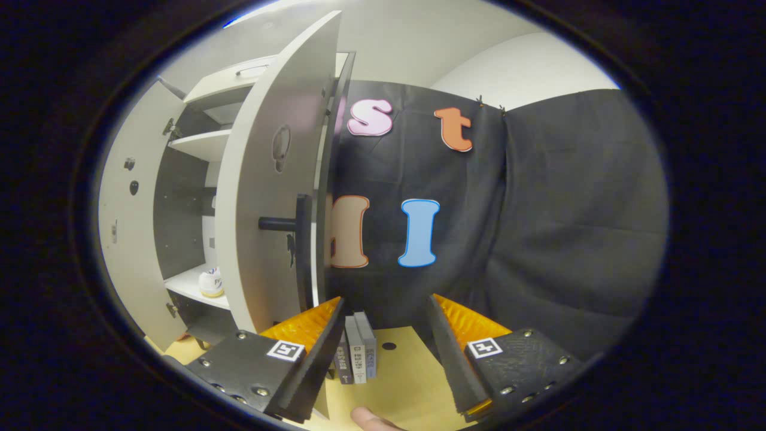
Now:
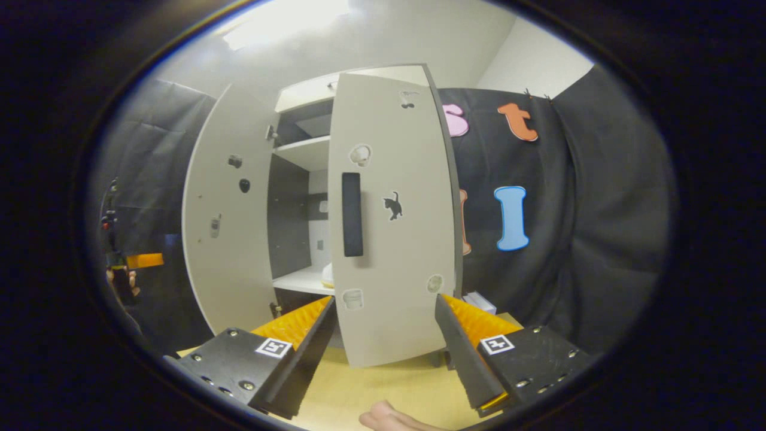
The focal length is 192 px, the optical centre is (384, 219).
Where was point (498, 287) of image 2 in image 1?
[397, 304]
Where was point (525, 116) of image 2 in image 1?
[465, 124]
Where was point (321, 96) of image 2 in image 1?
[229, 82]
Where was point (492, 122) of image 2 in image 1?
[422, 125]
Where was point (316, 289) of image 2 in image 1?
[196, 296]
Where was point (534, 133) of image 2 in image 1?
[468, 143]
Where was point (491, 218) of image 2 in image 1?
[394, 230]
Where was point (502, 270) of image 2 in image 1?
[403, 286]
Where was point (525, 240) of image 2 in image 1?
[431, 258]
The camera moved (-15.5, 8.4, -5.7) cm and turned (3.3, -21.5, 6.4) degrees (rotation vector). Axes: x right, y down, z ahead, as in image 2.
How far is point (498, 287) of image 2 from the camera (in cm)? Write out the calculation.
Same point in image 1: (397, 304)
Lens distortion: too large to triangulate
Estimated depth: about 75.3 cm
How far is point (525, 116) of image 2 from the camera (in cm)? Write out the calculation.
Same point in image 1: (465, 124)
Lens distortion: too large to triangulate
Estimated depth: about 71.8 cm
